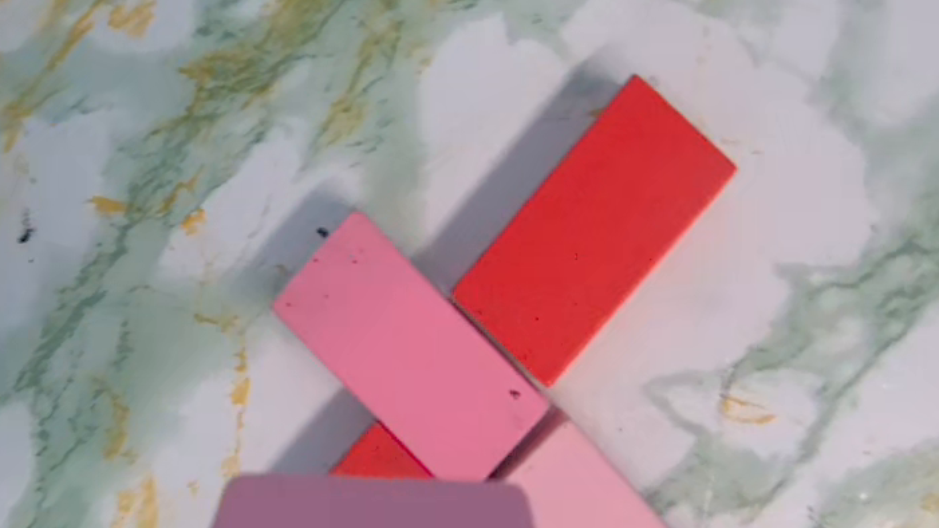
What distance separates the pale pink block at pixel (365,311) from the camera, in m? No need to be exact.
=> 0.20
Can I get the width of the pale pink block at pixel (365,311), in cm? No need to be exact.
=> 3
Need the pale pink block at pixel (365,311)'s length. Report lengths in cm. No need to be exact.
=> 6
